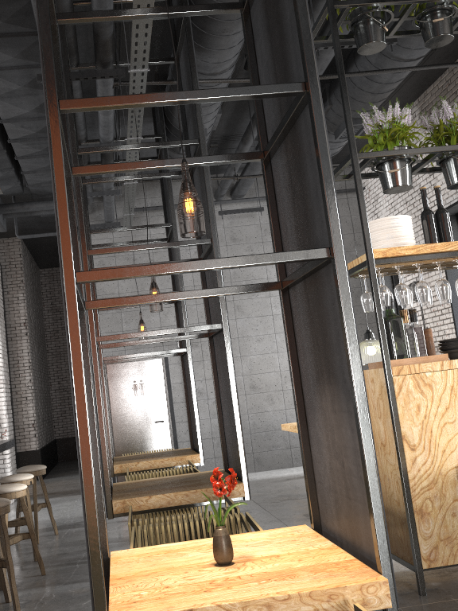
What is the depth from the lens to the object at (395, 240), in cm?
505.4
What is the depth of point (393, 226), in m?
5.043
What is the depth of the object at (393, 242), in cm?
504.7
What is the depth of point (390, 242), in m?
5.030
